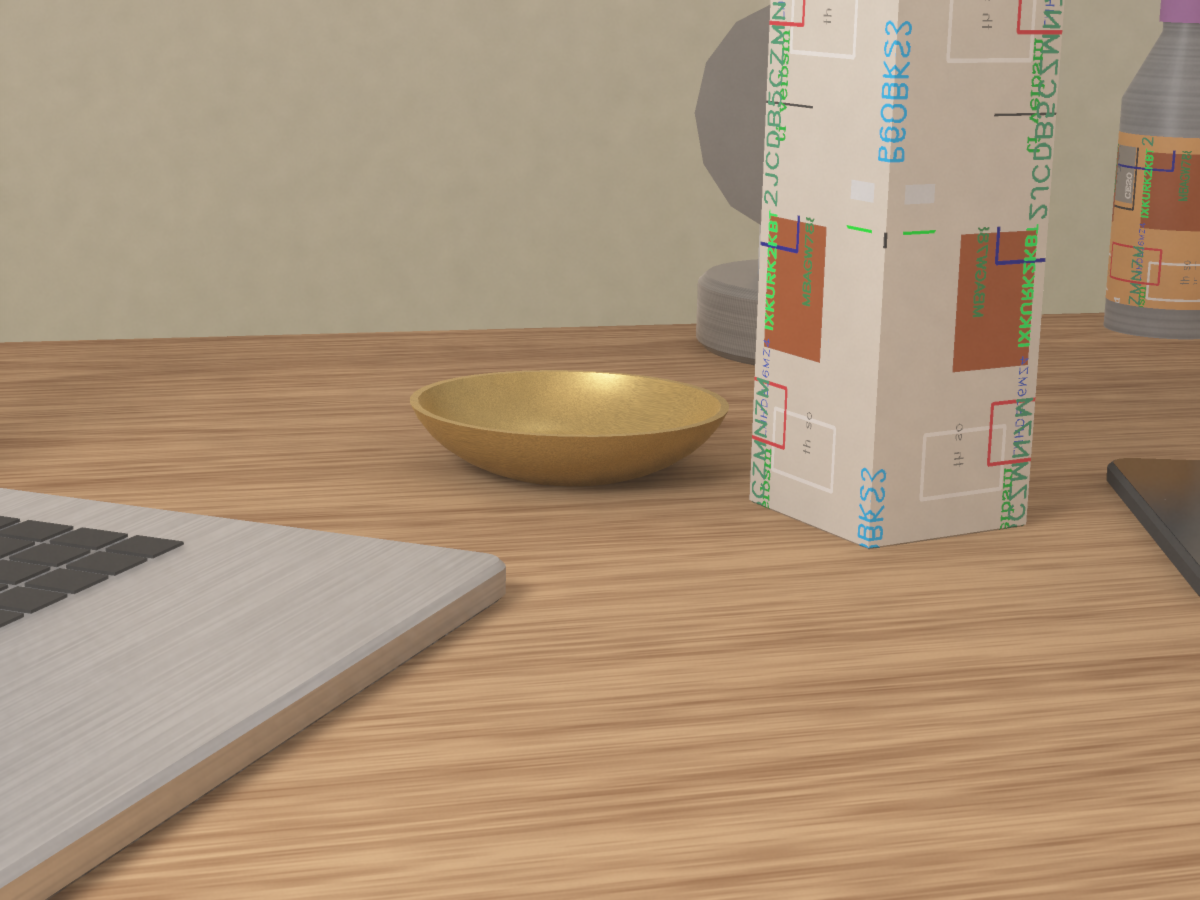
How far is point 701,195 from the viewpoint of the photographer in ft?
12.314

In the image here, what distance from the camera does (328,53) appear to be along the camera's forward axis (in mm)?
3355

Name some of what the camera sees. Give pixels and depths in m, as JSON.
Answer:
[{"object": "bowl", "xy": [569, 414], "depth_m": 0.804}]

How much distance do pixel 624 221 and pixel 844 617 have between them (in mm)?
3120

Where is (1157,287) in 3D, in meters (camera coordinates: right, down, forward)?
(0.281, -0.082, 1.060)

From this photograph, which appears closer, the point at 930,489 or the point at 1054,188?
the point at 930,489

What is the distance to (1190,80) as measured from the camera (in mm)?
1040

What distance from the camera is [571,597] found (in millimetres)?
612

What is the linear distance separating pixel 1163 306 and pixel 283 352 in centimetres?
44.1

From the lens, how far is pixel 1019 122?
2.176ft

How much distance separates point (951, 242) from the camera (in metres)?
0.659

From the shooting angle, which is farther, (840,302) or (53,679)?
(840,302)

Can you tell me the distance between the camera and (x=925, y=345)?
66.3cm

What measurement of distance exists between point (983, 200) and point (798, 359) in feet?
0.260

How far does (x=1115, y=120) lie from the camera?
4.190 meters

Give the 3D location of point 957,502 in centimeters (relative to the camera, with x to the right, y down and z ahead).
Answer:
(11.6, 1.7, 68.4)
